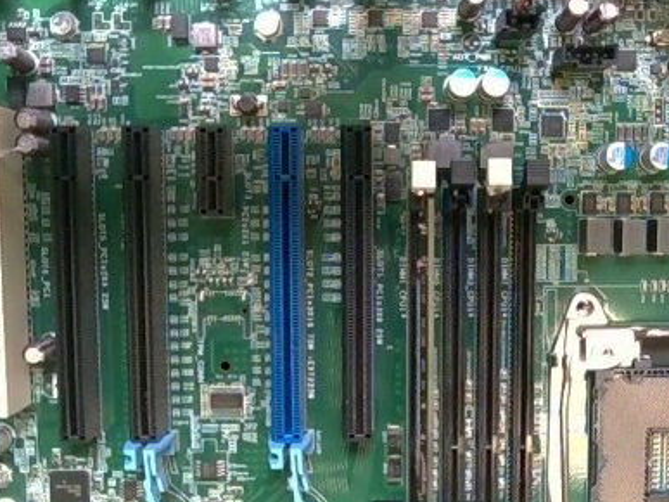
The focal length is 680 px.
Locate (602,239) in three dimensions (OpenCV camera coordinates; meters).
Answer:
(0.079, -0.003, 0.195)

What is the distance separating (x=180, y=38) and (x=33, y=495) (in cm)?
14.4

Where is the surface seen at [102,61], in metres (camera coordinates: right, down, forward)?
(-0.067, -0.055, 0.203)

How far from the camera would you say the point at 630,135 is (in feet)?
0.649

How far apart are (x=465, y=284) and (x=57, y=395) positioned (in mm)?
126

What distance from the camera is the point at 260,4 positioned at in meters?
0.201

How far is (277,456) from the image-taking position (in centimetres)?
19.7

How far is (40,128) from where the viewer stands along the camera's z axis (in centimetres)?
19.8

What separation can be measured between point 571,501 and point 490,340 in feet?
0.184

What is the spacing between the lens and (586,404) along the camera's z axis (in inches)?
7.89

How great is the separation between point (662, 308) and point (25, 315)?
0.622 ft

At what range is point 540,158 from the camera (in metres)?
0.182

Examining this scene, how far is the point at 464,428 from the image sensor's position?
0.202 metres

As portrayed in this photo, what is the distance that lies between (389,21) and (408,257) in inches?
2.73

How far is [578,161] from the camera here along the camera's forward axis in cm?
19.9

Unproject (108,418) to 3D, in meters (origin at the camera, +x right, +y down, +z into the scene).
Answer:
(-0.068, 0.050, 0.208)

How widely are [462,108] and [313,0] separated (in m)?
0.054

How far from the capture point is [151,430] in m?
0.200
